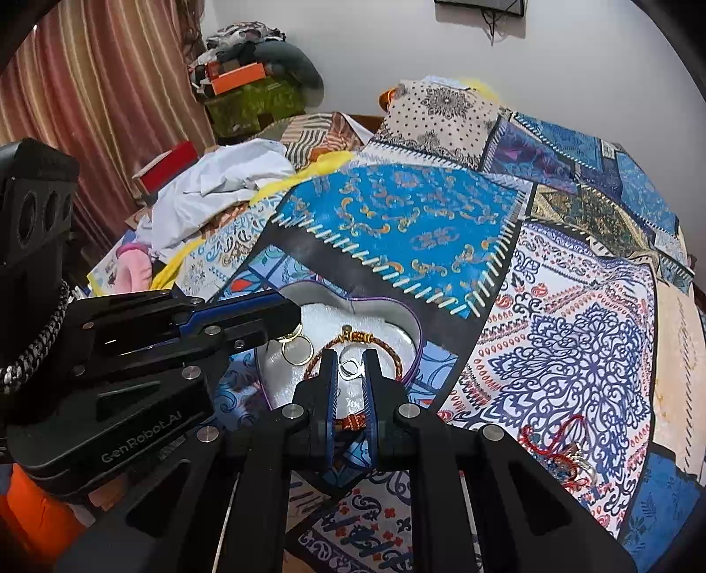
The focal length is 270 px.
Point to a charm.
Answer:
(567, 463)

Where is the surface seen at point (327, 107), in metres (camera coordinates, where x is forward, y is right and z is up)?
(1.411, -0.100, 1.139)

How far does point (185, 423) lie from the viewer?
68 millimetres

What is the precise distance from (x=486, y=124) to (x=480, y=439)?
56.3 cm

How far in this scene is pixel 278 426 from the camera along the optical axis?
0.072m

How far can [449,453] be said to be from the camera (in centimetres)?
5.9

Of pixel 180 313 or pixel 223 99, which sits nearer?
pixel 180 313

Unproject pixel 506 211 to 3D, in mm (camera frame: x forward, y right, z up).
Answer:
(253, 179, 89)

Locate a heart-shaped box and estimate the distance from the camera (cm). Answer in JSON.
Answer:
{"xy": [407, 329], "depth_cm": 15.3}

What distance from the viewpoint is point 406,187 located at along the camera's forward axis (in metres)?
0.272

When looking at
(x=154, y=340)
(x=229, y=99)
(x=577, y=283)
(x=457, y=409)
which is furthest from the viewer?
(x=229, y=99)

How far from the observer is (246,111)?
114.9 cm

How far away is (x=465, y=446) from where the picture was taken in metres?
0.065

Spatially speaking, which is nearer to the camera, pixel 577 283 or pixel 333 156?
pixel 577 283

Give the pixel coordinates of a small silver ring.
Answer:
[350, 369]

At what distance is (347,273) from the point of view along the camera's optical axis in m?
0.214

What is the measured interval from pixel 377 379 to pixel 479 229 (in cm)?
19.1

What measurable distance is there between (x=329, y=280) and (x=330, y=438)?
15.1cm

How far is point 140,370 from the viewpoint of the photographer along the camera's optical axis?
0.244 feet

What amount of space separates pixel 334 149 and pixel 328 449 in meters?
0.899

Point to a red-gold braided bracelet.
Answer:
(359, 337)
